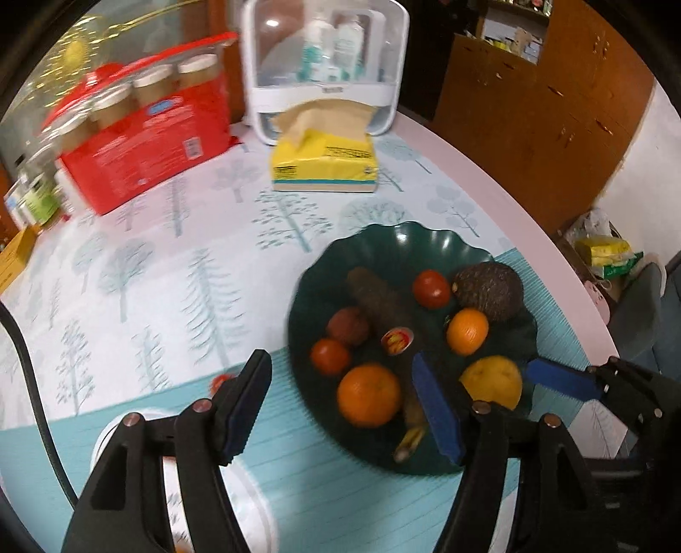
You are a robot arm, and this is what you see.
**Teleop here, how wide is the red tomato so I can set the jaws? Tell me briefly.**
Width-wise, the red tomato comes in at 3.9cm.

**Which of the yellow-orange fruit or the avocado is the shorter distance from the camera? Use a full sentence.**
Of the yellow-orange fruit and the avocado, the lower depth value goes to the yellow-orange fruit.

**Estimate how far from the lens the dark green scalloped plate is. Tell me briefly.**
The dark green scalloped plate sits 26.2cm from the camera.

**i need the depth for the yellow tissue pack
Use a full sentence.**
The yellow tissue pack has a depth from the camera of 28.3cm.

